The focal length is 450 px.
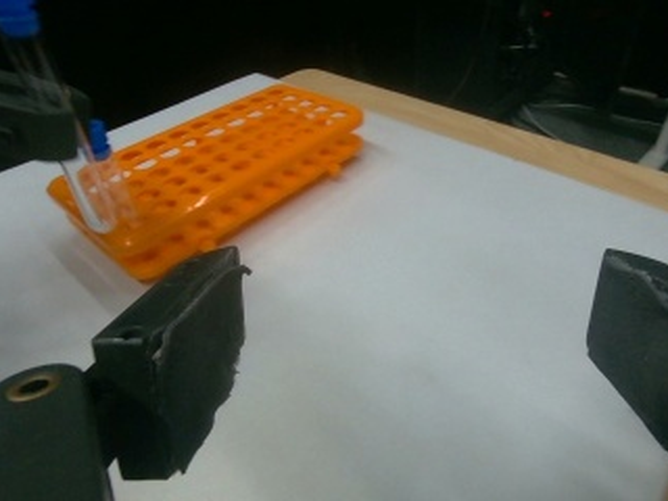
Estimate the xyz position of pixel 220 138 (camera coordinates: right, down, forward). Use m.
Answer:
(-0.096, -0.096, 0.398)

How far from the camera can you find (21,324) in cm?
32.1

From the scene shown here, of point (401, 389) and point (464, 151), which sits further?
point (464, 151)

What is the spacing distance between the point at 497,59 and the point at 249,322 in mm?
1551

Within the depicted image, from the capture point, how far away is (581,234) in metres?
0.331

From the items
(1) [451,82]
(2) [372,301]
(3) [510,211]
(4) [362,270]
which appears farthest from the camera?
(1) [451,82]

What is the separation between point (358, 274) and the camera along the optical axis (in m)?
0.324

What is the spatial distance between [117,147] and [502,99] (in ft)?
5.041

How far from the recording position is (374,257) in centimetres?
33.5

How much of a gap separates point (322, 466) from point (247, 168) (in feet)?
0.762

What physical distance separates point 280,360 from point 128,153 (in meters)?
0.235

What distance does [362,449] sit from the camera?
22.9cm

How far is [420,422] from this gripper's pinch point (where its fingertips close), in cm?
15.3

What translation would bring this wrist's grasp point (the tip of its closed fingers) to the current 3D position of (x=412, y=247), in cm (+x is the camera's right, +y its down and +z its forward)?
(4.2, -1.1, 22.9)

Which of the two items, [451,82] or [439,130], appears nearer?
[439,130]

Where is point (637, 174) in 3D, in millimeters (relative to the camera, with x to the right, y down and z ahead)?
(294, -74, 413)

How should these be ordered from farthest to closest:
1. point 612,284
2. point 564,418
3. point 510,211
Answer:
point 510,211 > point 564,418 > point 612,284

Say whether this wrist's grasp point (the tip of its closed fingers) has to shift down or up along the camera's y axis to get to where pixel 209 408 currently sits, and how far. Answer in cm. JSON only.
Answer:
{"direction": "down", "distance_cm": 1.9}

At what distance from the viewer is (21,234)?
1.312ft

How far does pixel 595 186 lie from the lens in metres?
0.405

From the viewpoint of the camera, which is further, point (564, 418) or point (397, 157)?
point (397, 157)

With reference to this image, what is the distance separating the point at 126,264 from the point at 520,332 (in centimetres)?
26.3

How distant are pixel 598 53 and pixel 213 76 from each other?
51.57 inches

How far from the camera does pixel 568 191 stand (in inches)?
14.64

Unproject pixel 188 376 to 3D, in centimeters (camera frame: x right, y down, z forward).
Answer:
(-2.3, 2.0, 7.4)

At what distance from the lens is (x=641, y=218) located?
13.26 inches

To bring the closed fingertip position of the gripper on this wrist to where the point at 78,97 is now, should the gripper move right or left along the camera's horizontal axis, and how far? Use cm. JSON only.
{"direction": "left", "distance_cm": 12.7}
